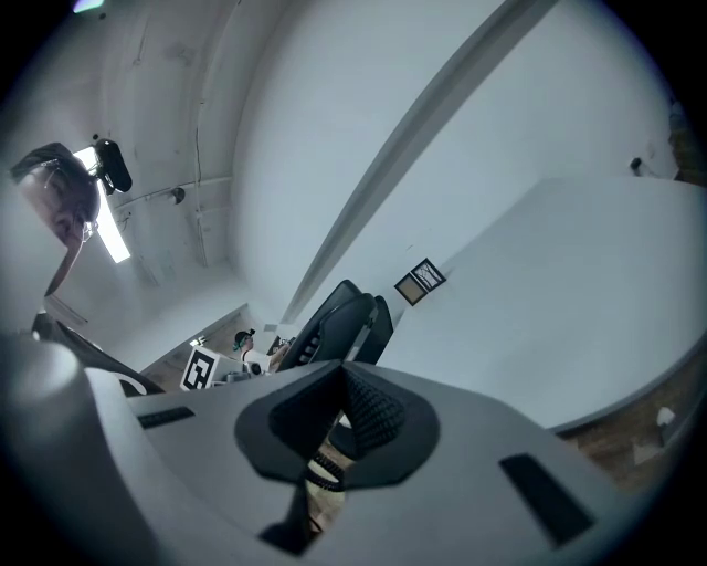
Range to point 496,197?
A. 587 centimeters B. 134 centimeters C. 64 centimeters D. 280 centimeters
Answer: C
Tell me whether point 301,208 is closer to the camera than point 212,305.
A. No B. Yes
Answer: B
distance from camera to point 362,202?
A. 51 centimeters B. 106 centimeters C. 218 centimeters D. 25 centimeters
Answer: B
